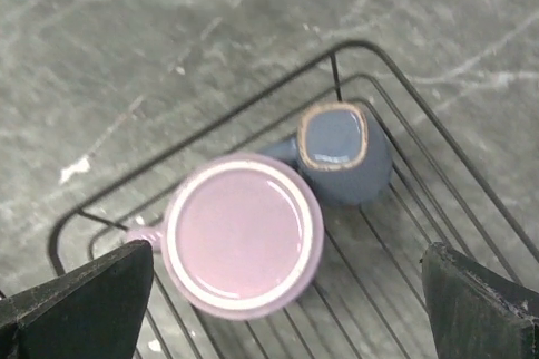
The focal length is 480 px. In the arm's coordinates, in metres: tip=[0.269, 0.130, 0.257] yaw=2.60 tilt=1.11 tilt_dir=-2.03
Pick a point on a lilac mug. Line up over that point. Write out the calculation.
Lilac mug: pixel (235, 236)
Going straight down, the gripper lands at: (346, 286)
Error right in the image ≈ -0.059 m
Error up in the image ≈ 0.025 m
Image right, in the arm's axes = (cos(yaw), sin(yaw)) = (cos(2.60), sin(2.60)) = (-0.857, 0.516)
Image up, in the arm's axes = (-sin(yaw), cos(yaw)) = (-0.516, -0.857)
Move = error right × image right + error up × image up = -0.059 × (-0.857, 0.516) + 0.025 × (-0.516, -0.857) = (0.038, -0.052) m
Goal = tip + move = (0.269, 0.130) + (0.038, -0.052) = (0.307, 0.078) m
Distance to move = √(0.038² + (-0.052)²) = 0.064 m
Lined up before the move (within 0.02 m)? 0.064 ≥ 0.02, so no
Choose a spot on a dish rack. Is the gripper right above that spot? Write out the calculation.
Dish rack: pixel (350, 339)
Going straight down, the gripper lands at: (346, 286)
Error right in the image ≈ 0.004 m
Error up in the image ≈ -0.041 m
Image right, in the arm's axes = (cos(yaw), sin(yaw)) = (cos(2.60), sin(2.60)) = (-0.857, 0.516)
Image up, in the arm's axes = (-sin(yaw), cos(yaw)) = (-0.516, -0.857)
Move = error right × image right + error up × image up = 0.004 × (-0.857, 0.516) + (-0.041) × (-0.516, -0.857) = (0.018, 0.037) m
Goal = tip + move = (0.269, 0.130) + (0.018, 0.037) = (0.287, 0.167) m
Distance to move = √(0.018² + 0.037²) = 0.041 m
Lined up (within 0.02 m)? 0.041 ≥ 0.02, so no
